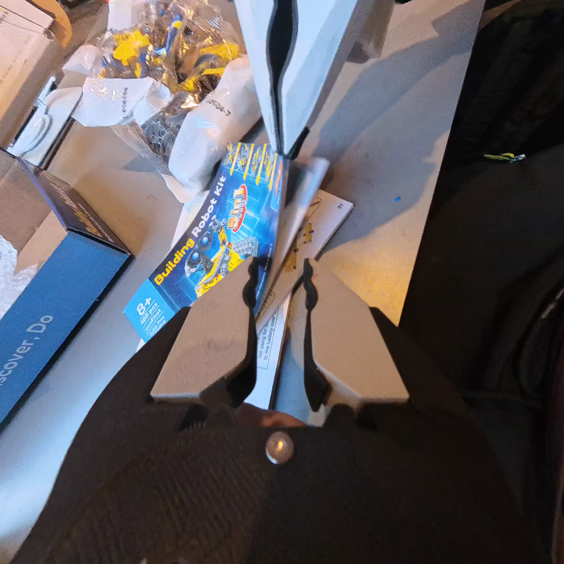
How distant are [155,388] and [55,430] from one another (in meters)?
0.261

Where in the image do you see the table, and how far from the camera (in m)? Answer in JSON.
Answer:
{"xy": [381, 152], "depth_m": 0.180}

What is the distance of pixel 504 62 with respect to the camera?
1.574ft

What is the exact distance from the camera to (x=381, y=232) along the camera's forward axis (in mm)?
163

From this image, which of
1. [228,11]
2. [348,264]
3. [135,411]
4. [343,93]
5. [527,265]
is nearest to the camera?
[135,411]

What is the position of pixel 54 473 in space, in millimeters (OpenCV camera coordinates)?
(-198, 167, 206)

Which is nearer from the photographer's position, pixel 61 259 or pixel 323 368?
pixel 323 368

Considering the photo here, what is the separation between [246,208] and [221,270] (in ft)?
0.172

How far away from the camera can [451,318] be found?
0.677 feet

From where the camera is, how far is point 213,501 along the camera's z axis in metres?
0.043

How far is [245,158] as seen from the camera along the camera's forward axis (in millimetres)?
191

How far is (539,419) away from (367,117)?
10.05 inches

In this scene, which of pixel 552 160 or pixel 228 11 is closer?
pixel 552 160

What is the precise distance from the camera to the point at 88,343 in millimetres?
240

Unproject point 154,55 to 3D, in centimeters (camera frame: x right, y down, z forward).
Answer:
(-12.4, -22.1, 23.1)

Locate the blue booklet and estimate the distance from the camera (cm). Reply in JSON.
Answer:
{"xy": [213, 244], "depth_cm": 19.8}

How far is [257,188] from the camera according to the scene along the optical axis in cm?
17.5

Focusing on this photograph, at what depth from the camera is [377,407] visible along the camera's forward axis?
6.1 centimetres

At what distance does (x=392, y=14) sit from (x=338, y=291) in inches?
11.08
